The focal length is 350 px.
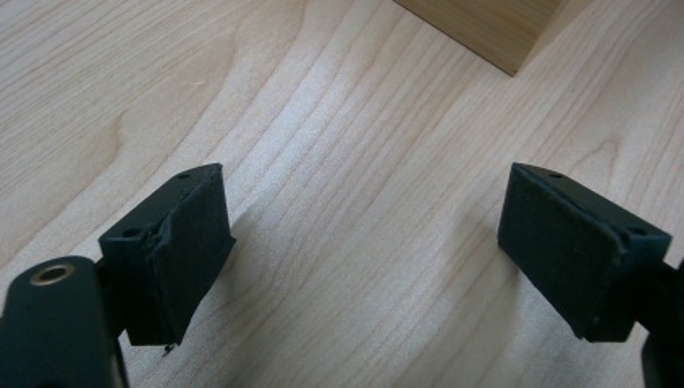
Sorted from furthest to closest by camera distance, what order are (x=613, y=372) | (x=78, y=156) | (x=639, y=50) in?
(x=639, y=50) > (x=78, y=156) > (x=613, y=372)

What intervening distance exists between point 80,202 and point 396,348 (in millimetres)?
101

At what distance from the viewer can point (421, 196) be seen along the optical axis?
10.6 centimetres

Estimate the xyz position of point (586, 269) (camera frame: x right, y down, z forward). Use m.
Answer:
(0.042, 0.013, 0.060)

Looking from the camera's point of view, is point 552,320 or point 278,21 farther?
point 278,21

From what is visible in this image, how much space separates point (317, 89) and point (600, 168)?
96 millimetres

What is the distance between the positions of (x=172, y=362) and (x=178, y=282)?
0.036 metres

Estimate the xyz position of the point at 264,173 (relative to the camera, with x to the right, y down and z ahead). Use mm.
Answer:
(-24, -6, 109)

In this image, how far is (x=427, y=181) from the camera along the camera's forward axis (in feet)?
0.356

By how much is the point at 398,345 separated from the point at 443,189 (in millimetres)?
47

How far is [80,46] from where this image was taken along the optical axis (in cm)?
13.0

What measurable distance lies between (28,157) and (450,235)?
0.134 metres

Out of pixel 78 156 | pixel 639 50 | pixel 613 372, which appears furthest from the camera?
pixel 639 50

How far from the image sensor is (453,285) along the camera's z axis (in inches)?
3.76

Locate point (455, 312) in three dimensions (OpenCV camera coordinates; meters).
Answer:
(0.030, 0.031, 0.093)

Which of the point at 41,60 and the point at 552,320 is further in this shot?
the point at 41,60

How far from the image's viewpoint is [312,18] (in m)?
0.137

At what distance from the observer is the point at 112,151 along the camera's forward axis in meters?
0.112

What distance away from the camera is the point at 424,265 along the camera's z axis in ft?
0.320

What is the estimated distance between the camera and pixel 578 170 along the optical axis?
111 mm

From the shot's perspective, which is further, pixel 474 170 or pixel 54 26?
pixel 54 26

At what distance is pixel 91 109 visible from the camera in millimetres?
119

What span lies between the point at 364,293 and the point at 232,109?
2.95 inches
